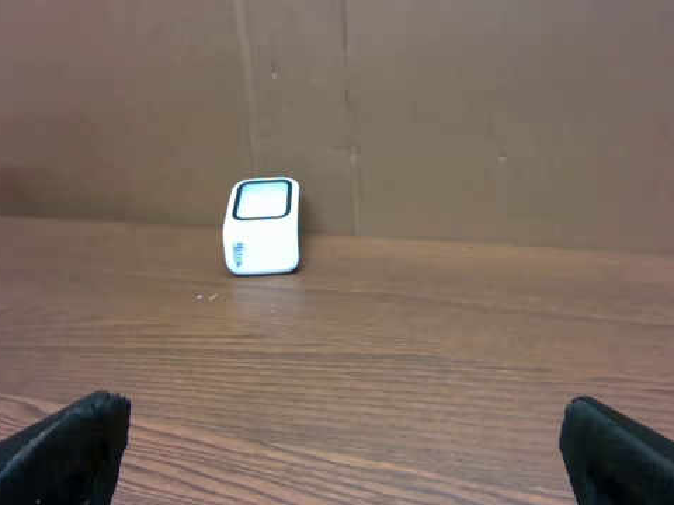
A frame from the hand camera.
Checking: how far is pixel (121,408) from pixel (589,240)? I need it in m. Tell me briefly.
The distance separating pixel (121,408) and pixel (589,240) is roughly 0.601 meters.
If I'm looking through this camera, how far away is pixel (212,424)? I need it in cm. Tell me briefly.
Measured from the camera, pixel (212,424) is 34.3 centimeters away.
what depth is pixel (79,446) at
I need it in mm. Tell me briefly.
Pixel (79,446) has a depth from the camera of 81 millimeters.
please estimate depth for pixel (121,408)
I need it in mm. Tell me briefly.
The distance between the lens and pixel (121,408) is 97 millimeters.
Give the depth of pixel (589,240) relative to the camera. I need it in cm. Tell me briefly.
Pixel (589,240) is at a depth of 57.1 centimeters.
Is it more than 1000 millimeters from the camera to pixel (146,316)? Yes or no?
No.
